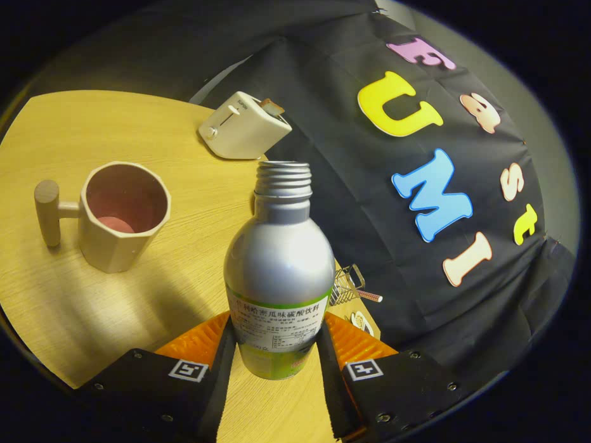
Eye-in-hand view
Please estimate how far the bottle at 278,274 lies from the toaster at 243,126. approx 16.9 in
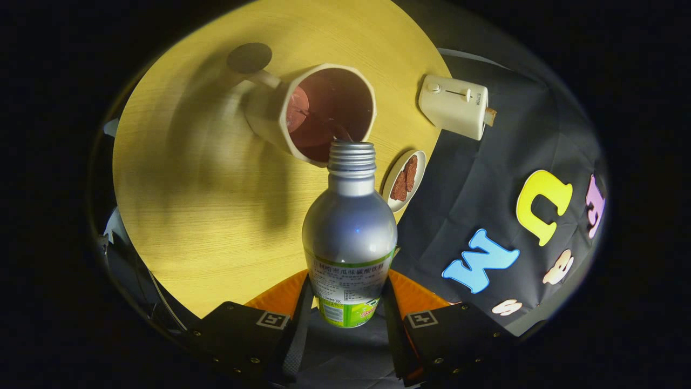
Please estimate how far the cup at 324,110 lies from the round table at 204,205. approx 7.8 in
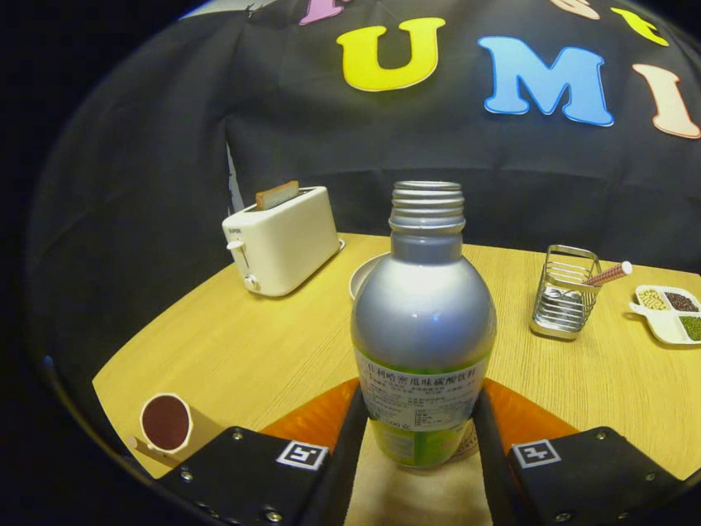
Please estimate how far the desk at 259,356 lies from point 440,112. approx 26.0 in
